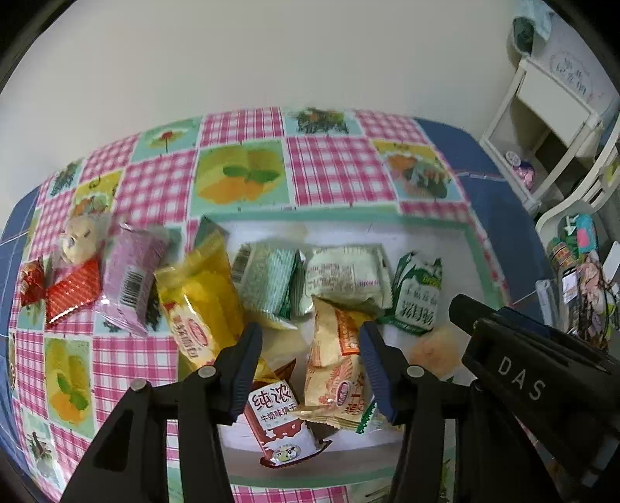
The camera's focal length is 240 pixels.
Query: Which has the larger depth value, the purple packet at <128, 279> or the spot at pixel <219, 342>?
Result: purple packet at <128, 279>
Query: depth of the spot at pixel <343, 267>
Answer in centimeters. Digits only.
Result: 20.2
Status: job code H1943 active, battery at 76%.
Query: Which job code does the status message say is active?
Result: The active job code is H1943.
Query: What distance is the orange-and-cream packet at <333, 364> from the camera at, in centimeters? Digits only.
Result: 14.8
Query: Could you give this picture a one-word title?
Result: Snacks
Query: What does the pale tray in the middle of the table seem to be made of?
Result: It looks like it is made of plastic.
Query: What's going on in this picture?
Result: A black gripper is held over a pale tray of assorted wrapped packets on a round table, with a few more packets lying beside the tray.
